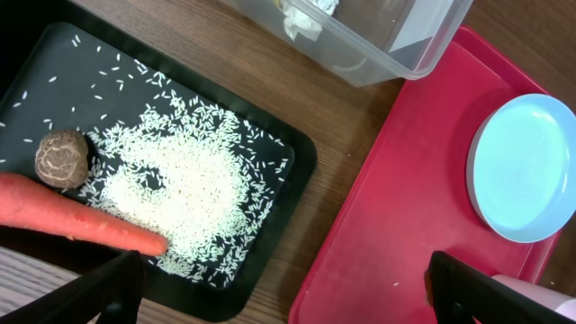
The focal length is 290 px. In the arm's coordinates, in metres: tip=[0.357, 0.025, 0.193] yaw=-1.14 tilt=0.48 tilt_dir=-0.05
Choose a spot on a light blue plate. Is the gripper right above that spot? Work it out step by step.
Light blue plate: at (520, 172)
Going straight down, the gripper lands at: (238, 190)
Offset right in the picture ~ 0.363 m
Offset up in the picture ~ 0.016 m
Picture right, in the arm's axes = (cos(yaw), sin(yaw)) = (cos(-1.14), sin(-1.14)) = (0.418, -0.909)
Picture up, in the arm's axes = (-sin(yaw), cos(yaw)) = (0.909, 0.418)
Move = offset right * picture right + offset up * picture up = 0.363 * (0.418, -0.909) + 0.016 * (0.909, 0.418) = (0.166, -0.323) m
New position = tip + move = (0.357, 0.025) + (0.166, -0.323) = (0.523, -0.298) m
Distance to move = sqrt(0.166**2 + (-0.323)**2) = 0.363 m
Lined up (within 0.02 m)? 0.363 >= 0.02, so no
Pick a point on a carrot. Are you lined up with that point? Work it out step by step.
Carrot: at (39, 211)
Going straight down, the gripper lands at: (238, 190)
Offset right in the picture ~ -0.156 m
Offset up in the picture ~ -0.010 m
Picture right, in the arm's axes = (cos(yaw), sin(yaw)) = (cos(-1.14), sin(-1.14)) = (0.418, -0.909)
Picture up, in the arm's axes = (-sin(yaw), cos(yaw)) = (0.909, 0.418)
Move = offset right * picture right + offset up * picture up = -0.156 * (0.418, -0.909) + (-0.010) * (0.909, 0.418) = (-0.074, 0.138) m
New position = tip + move = (0.357, 0.025) + (-0.074, 0.138) = (0.283, 0.163) m
Distance to move = sqrt((-0.074)**2 + 0.138**2) = 0.157 m
Lined up (within 0.02 m)? 0.157 >= 0.02, so no
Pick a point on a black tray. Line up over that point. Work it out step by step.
Black tray: at (214, 305)
Going straight down, the gripper lands at: (238, 190)
Offset right in the picture ~ -0.024 m
Offset up in the picture ~ -0.112 m
Picture right, in the arm's axes = (cos(yaw), sin(yaw)) = (cos(-1.14), sin(-1.14)) = (0.418, -0.909)
Picture up, in the arm's axes = (-sin(yaw), cos(yaw)) = (0.909, 0.418)
Move = offset right * picture right + offset up * picture up = -0.024 * (0.418, -0.909) + (-0.112) * (0.909, 0.418) = (-0.112, -0.025) m
New position = tip + move = (0.357, 0.025) + (-0.112, -0.025) = (0.245, 0.000) m
Distance to move = sqrt((-0.112)**2 + (-0.025)**2) = 0.115 m
Lined up to begin with (within 0.02 m)? 0.115 >= 0.02, so no
